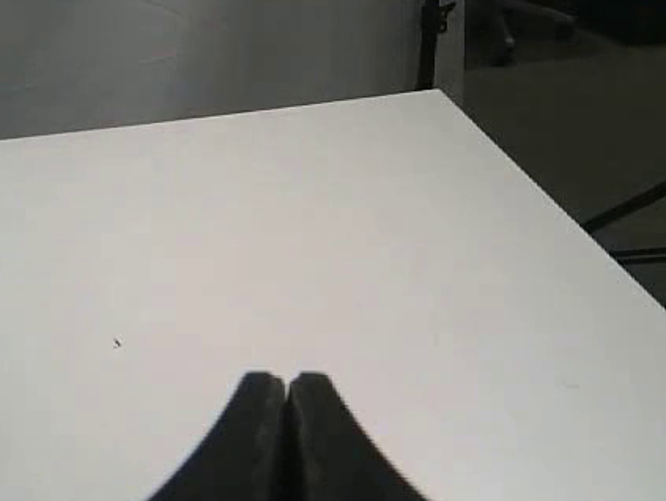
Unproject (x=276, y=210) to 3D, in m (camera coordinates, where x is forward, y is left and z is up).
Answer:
(0.507, 0.037, 0.026)

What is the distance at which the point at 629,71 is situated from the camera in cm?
259.5

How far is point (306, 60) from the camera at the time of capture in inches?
41.10

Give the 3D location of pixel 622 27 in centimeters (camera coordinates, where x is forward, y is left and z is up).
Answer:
(278.9, -99.6, 77.0)

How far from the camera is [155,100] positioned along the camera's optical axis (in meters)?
0.996

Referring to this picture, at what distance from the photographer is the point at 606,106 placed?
2370 mm

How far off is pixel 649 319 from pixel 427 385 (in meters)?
0.128

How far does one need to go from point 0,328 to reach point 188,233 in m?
0.128

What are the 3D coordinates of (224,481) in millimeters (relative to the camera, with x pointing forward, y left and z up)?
(81, 11, -24)

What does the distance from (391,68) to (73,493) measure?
2.876 ft

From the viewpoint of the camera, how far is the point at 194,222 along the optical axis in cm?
49.5

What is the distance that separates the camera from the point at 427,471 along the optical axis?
1.078 feet

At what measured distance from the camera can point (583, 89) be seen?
97.87 inches

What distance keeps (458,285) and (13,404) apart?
0.240 m

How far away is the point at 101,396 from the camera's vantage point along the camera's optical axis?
364mm

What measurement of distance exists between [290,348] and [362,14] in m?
0.750

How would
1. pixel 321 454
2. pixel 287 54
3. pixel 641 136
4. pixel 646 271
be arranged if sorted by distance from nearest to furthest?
pixel 321 454 < pixel 287 54 < pixel 646 271 < pixel 641 136

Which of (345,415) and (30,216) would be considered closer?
(345,415)

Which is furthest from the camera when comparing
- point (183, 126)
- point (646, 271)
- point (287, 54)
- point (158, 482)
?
point (646, 271)

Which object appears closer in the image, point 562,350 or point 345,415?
point 345,415

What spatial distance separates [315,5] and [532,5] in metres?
1.954

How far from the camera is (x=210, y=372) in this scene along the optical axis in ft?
1.237

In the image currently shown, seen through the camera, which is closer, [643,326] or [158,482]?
[158,482]
